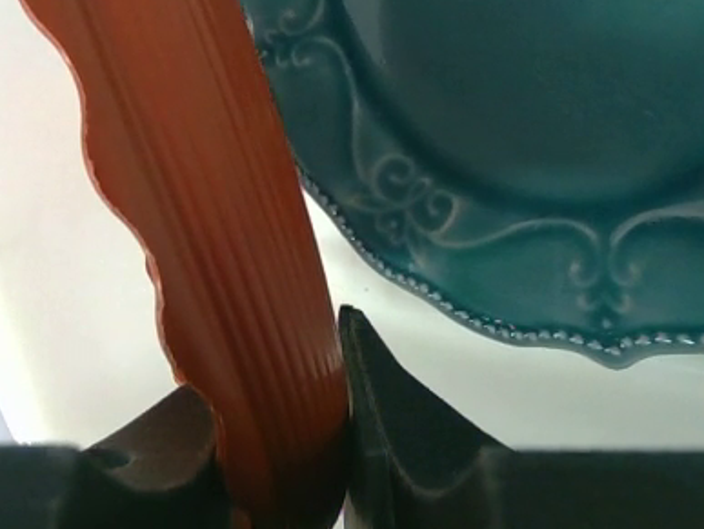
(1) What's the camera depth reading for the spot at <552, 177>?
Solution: The depth of the spot at <552, 177> is 7.1 in.
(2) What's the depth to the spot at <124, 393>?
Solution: From the viewpoint of this photo, the spot at <124, 393> is 10.3 in away.
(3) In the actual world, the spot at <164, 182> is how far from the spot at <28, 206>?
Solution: The Euclidean distance from the spot at <164, 182> to the spot at <28, 206> measures 6.9 in.
